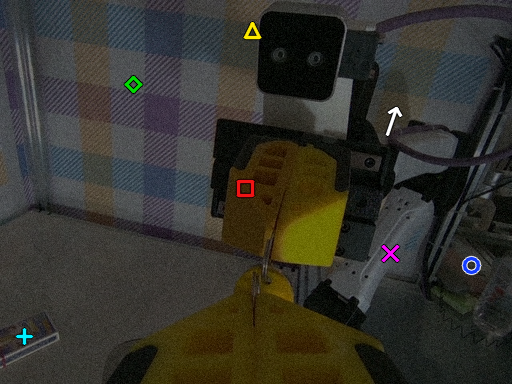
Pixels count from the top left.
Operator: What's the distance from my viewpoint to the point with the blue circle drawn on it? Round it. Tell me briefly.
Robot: I'd say 89 cm.
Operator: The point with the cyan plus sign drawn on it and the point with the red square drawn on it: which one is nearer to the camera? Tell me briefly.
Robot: The closer one is the point with the red square drawn on it.
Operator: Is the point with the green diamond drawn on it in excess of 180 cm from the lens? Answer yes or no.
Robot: no
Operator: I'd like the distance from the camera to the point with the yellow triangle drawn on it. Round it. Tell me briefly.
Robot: That's 65 cm.
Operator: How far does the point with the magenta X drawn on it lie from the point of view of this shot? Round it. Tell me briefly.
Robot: It's 46 cm away.
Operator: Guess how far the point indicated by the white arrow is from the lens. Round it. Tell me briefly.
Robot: Roughly 66 cm.
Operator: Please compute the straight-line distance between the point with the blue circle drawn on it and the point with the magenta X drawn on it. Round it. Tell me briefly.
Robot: They're about 62 cm apart.
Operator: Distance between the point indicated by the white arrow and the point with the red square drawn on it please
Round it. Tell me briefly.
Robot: Straight line: 64 cm.
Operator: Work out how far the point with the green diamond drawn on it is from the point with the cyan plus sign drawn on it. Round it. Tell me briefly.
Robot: roughly 55 cm
